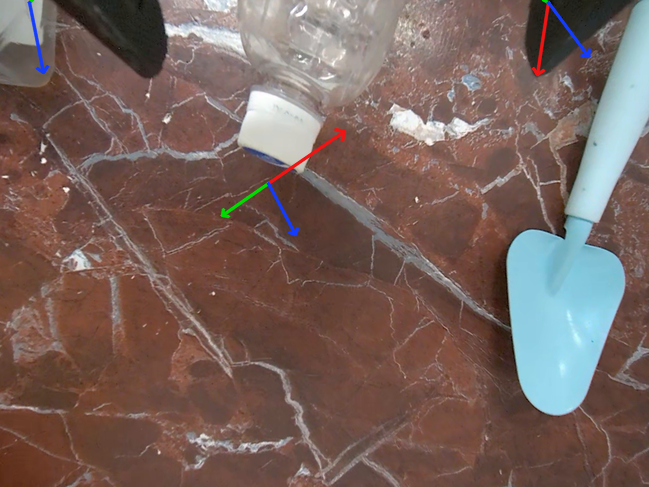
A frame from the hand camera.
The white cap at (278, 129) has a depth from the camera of 14.7 cm.
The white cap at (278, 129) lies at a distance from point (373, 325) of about 11.0 cm.
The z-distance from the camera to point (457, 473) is 20.8 cm.
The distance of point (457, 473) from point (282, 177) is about 18.9 cm.
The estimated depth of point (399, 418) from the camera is 20.4 cm.
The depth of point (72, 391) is 19.2 cm.
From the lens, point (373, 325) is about 20.0 cm away.
